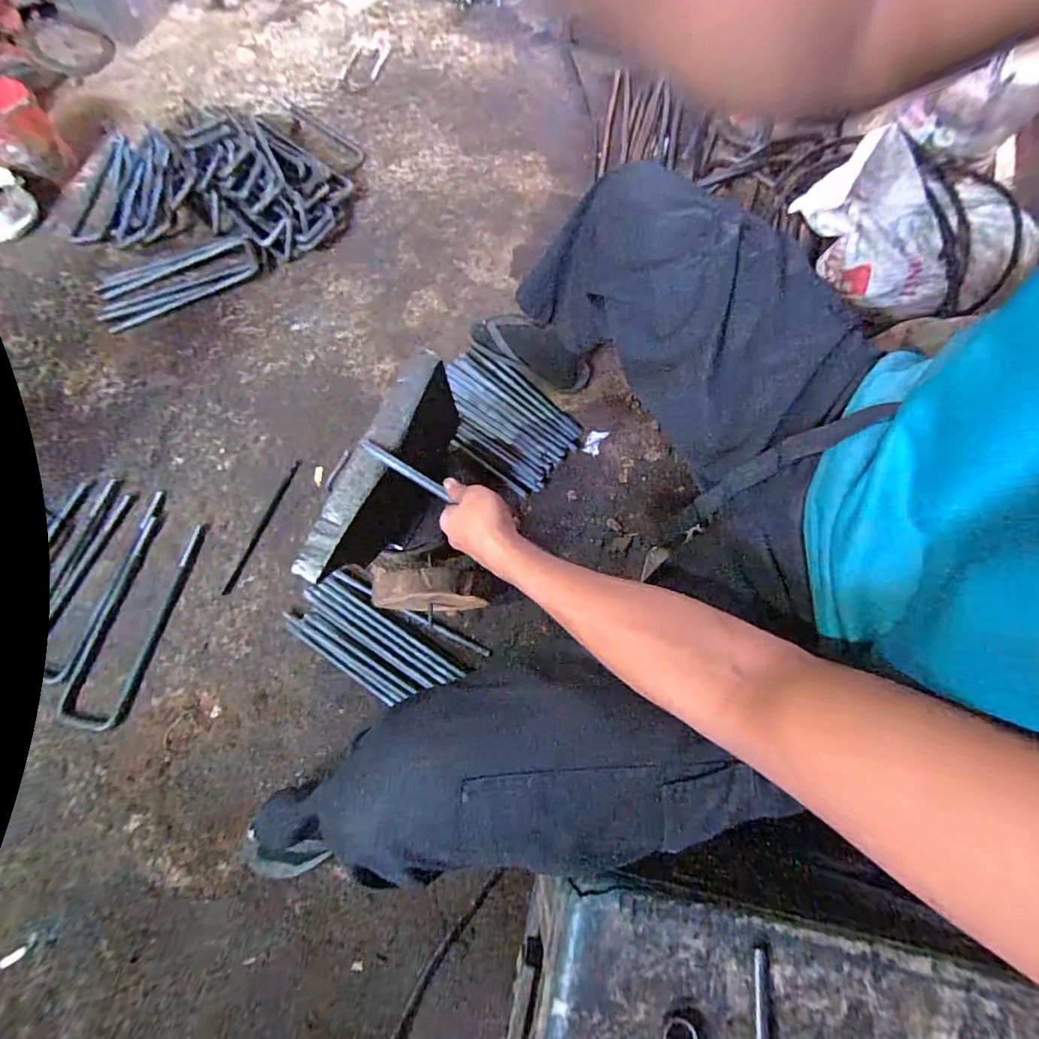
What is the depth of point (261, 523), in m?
0.930
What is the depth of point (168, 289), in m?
1.132
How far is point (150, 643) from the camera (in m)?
0.866
